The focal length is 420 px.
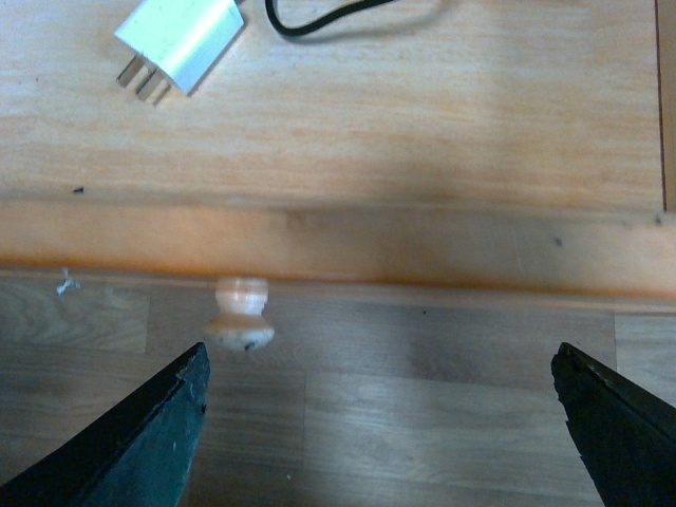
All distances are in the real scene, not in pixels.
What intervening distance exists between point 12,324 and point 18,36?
0.413m

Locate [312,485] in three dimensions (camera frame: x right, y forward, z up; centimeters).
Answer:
(-2.8, 44.6, -24.3)

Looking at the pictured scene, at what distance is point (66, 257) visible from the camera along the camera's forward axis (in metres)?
0.087

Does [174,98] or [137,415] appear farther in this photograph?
[174,98]

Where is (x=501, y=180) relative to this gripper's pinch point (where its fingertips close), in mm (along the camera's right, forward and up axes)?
(63, 83, 57)

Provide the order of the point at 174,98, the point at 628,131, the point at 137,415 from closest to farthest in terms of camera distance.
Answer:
the point at 137,415 < the point at 628,131 < the point at 174,98

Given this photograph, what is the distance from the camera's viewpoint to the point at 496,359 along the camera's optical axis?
1.464 ft

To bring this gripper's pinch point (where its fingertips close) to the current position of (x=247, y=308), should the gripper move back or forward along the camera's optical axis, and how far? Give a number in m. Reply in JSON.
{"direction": "forward", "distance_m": 0.046}

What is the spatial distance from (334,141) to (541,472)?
1.371 ft

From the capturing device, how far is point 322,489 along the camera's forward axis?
444 mm

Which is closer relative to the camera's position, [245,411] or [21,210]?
[21,210]

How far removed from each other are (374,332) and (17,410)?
42.6cm

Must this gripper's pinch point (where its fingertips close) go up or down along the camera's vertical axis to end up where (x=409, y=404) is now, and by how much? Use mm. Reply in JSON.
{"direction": "down", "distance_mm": 133}

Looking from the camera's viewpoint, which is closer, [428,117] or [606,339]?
[428,117]

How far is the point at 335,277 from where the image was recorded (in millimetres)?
81

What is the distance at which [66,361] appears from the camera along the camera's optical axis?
1.597 ft

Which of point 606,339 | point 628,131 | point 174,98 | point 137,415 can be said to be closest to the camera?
point 137,415

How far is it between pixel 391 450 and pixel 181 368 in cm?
41.0

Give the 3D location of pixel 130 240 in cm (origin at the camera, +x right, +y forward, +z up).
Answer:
(-4.2, 8.5, 0.4)

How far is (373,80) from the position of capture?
19.6cm

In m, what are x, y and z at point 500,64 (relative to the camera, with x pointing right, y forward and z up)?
(0.074, 0.191, 0.088)

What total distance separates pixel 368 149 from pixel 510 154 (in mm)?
63

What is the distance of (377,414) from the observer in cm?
44.8

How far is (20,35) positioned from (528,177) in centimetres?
26.3

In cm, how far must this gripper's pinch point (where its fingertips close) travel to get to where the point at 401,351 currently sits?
36.8

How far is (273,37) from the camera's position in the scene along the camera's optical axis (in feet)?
0.671

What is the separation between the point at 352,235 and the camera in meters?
0.080
